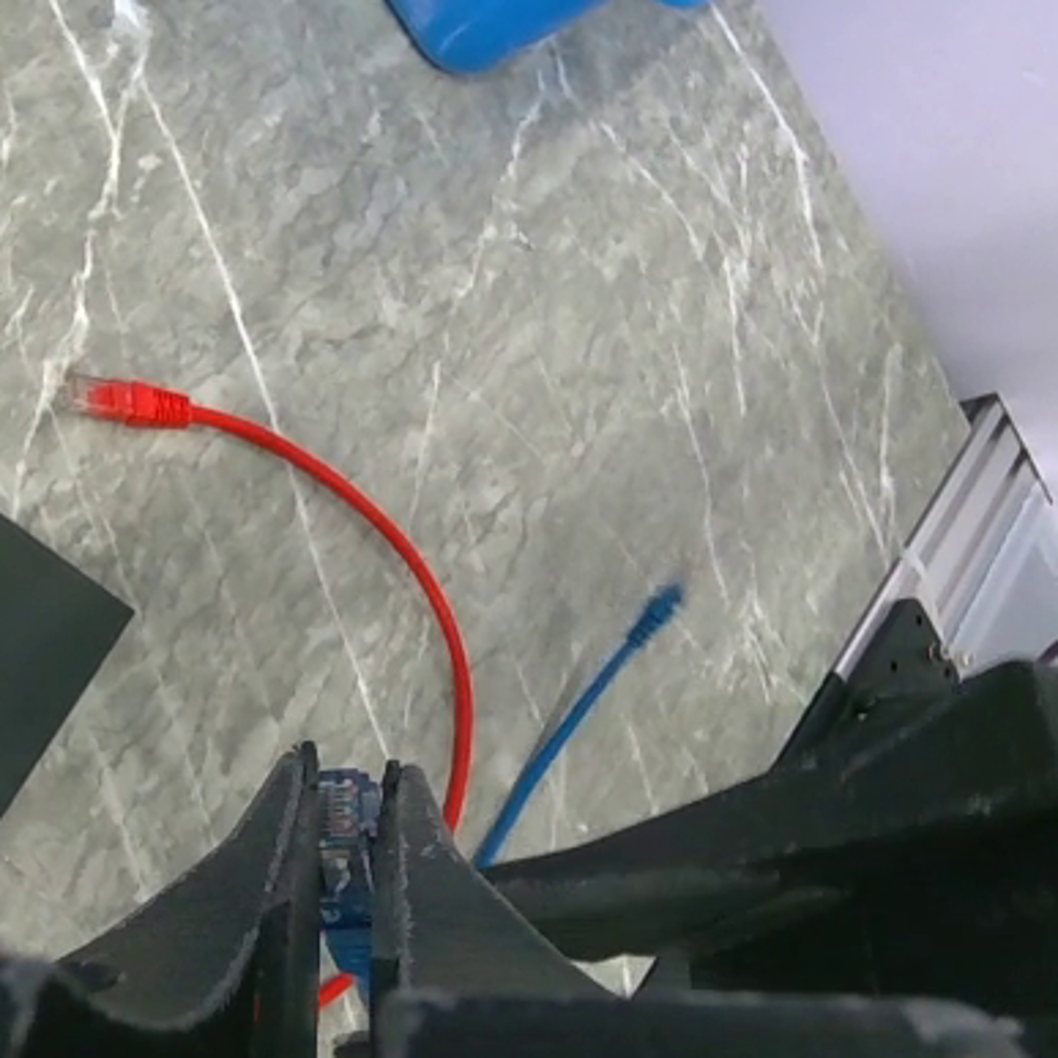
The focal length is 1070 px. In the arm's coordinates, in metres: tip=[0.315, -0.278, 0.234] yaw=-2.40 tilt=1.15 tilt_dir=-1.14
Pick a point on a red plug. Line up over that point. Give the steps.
Red plug: at (118, 403)
Where the gripper would land: (6, 808)
Gap right in the image ≈ 0.027 m
Gap up in the image ≈ 0.134 m
Image right, in the arm's axes = (cos(yaw), sin(yaw)) = (cos(-2.40), sin(-2.40)) = (-0.737, -0.675)
Image up, in the arm's axes = (-sin(yaw), cos(yaw)) = (0.675, -0.737)
Move = gap right · image right + gap up · image up = 0.027 · (-0.737, -0.675) + 0.134 · (0.675, -0.737) = (0.071, -0.117) m
Goal = tip + move = (0.315, -0.278) + (0.071, -0.117) = (0.386, -0.395) m
Length of the move = √(0.071² + (-0.117)²) = 0.137 m
Lined up before moving (within 0.02 m)? 0.137 ≥ 0.02, so no
